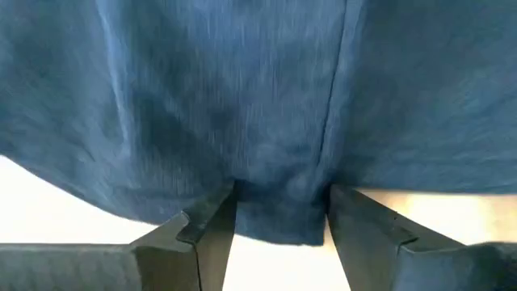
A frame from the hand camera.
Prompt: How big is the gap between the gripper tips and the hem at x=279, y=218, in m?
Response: 0.011 m.

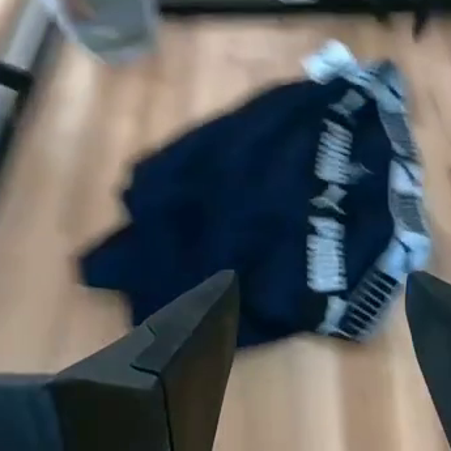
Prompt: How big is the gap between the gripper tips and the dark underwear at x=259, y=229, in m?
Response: 0.267 m.

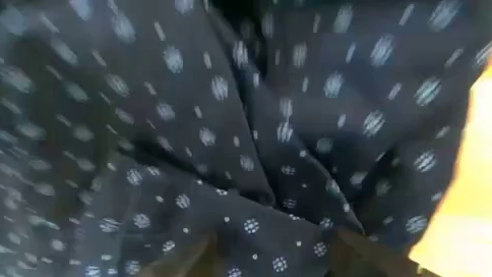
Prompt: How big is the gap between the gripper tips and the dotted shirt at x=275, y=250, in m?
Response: 0.003 m.

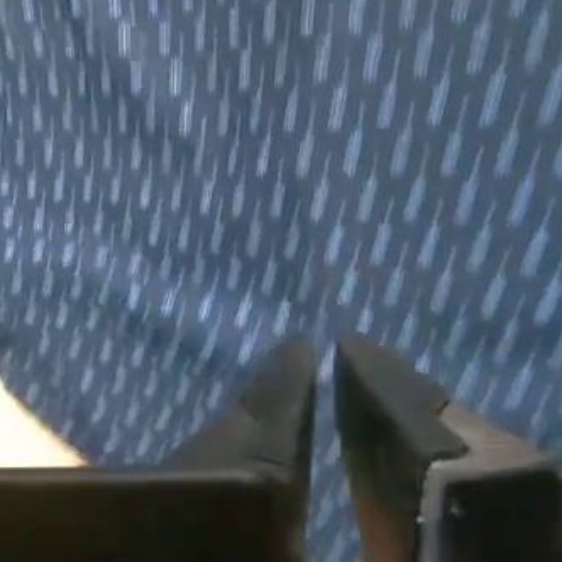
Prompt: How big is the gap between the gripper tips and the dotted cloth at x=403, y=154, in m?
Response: 0.086 m.

